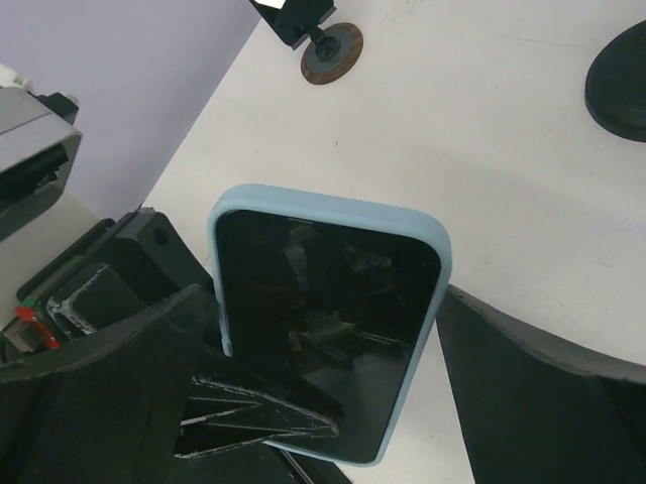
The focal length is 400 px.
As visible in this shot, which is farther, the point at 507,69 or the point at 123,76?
the point at 123,76

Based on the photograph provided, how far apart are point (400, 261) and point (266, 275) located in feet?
0.146

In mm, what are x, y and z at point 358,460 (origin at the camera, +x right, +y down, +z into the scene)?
(17, 102, 186)

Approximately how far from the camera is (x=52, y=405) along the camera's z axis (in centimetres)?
6.6

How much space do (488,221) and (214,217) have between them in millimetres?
298

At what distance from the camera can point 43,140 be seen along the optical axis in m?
0.122

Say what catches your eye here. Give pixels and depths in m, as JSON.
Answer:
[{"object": "light-blue case", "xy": [328, 323], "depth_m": 0.140}, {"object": "phone stand", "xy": [330, 56], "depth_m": 0.513}]

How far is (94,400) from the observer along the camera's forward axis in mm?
78

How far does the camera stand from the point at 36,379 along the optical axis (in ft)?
0.213

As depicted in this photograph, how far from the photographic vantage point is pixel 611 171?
317 millimetres

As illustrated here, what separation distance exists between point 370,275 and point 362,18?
1.669 ft

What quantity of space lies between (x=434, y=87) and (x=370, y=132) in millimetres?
83

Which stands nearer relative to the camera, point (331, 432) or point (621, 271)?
point (331, 432)

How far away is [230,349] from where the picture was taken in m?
0.161

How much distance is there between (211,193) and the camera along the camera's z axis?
56.8 cm

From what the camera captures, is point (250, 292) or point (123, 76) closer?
point (250, 292)

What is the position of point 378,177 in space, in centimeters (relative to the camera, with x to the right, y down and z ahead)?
(5.9, -7.6, 43.0)

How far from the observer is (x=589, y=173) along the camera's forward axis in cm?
32.4
